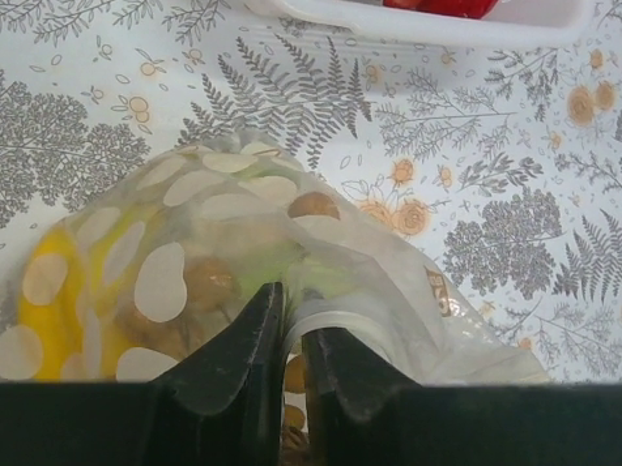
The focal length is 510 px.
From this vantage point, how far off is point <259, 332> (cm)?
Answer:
Around 10.4 centimetres.
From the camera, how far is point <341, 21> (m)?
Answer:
Maybe 0.270 metres.
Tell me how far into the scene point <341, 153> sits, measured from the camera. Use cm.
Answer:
Roughly 39.5 centimetres.
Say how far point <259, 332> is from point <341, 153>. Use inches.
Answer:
I get 11.9 inches.
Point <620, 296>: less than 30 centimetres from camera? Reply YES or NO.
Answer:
NO
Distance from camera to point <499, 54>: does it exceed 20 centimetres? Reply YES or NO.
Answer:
YES
